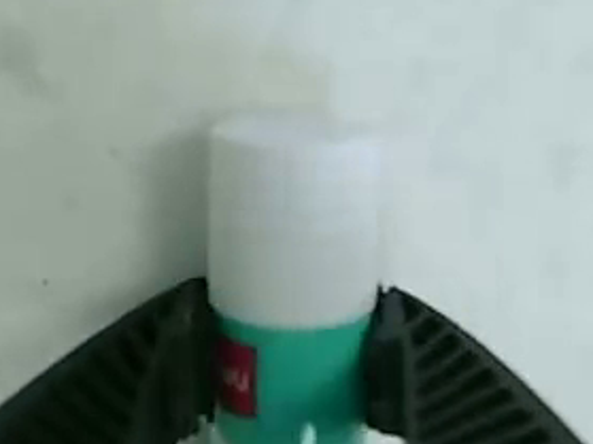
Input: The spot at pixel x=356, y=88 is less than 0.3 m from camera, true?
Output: yes
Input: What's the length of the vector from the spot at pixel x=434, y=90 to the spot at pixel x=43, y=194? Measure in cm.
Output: 5.3 cm
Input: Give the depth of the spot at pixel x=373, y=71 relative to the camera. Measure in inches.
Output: 4.9 in
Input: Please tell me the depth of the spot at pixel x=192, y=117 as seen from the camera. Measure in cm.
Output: 12.3 cm
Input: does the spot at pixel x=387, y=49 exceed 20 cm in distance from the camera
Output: no
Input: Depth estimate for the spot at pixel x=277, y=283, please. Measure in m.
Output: 0.115 m
